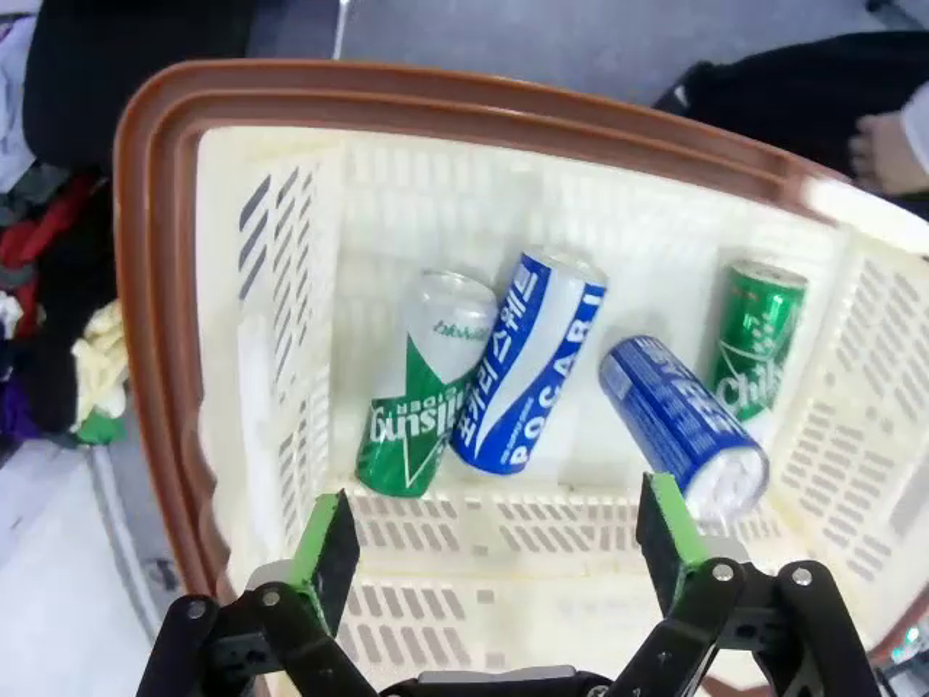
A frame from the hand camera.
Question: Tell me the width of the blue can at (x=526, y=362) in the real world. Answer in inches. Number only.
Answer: 1.9

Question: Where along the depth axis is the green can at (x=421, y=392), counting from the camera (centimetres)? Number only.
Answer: 30.5

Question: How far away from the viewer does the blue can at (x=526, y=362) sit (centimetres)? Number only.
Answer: 27.4

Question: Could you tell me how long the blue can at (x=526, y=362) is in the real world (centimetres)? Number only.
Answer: 13.3

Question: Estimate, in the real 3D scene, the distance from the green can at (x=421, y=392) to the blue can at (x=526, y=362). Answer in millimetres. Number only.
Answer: 67

